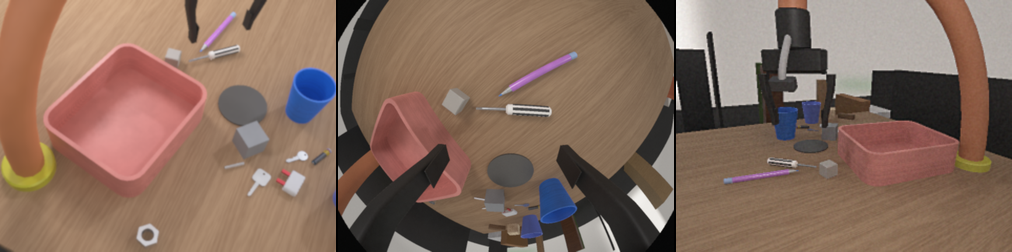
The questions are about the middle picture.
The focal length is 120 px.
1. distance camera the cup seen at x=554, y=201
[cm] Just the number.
17.5
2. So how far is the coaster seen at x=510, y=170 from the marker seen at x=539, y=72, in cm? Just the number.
18.9
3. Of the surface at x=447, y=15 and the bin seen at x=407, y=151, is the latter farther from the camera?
yes
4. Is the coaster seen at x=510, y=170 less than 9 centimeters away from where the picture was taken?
no
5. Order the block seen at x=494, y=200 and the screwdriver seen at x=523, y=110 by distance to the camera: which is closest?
screwdriver
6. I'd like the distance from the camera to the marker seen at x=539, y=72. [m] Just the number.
0.153
